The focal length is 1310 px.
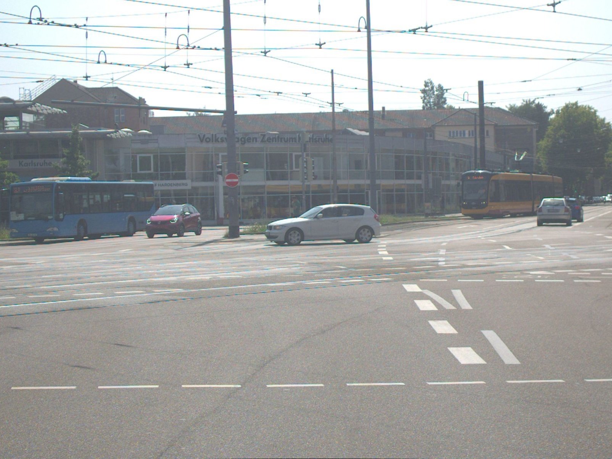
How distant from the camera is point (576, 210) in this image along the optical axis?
67563 mm

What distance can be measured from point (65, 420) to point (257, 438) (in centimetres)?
155

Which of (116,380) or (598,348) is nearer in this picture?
(116,380)

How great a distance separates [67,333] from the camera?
15477mm

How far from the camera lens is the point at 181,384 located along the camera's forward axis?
1135cm

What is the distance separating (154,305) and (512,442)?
1116 cm

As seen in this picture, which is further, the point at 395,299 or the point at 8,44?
the point at 8,44

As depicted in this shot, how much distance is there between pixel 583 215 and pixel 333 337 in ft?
205

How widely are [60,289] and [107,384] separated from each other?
1240cm

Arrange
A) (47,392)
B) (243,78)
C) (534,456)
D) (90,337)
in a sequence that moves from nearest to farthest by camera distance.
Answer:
(534,456)
(47,392)
(90,337)
(243,78)

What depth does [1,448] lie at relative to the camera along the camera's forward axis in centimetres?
830

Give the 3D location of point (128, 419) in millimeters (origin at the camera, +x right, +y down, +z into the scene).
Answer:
(-1280, 1361, 9449)

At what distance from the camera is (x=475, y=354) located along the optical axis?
44.7 ft

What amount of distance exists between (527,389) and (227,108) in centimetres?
4529

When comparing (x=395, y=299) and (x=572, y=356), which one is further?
(x=395, y=299)

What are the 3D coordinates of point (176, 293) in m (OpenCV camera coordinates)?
(-2.13, 1.04, 21.60)

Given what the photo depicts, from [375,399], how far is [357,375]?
1.62 meters

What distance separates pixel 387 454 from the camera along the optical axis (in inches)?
321

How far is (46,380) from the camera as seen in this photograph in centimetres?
1157

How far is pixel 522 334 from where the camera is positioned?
15546 millimetres

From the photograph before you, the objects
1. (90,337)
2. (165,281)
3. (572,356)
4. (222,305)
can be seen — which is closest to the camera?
(572,356)

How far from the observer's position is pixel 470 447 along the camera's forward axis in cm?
829

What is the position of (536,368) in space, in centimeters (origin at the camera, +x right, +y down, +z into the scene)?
(218, 130, 1236)
